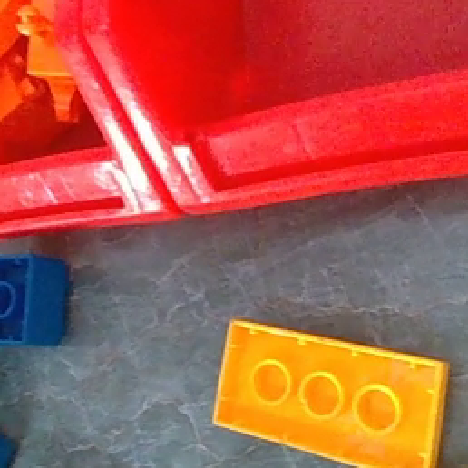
Would you say the yellow-orange lego seen at column 360, row 405 is narrower than 0.061 meters?
yep
Does the yellow-orange lego seen at column 360, row 405 need moving right or left to be centred horizontally in the frame?
left
